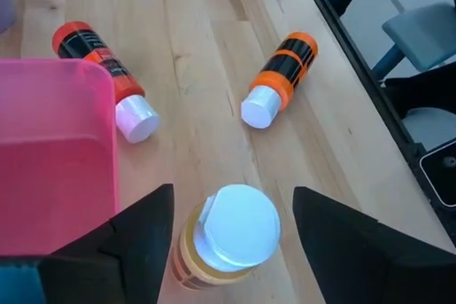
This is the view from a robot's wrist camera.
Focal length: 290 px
left or right the white cap seen at (136, 114) - Left.
the pink tray seen at (20, 127) offset from fingertips - Left by 133 mm / up by 4 mm / forward by 82 mm.
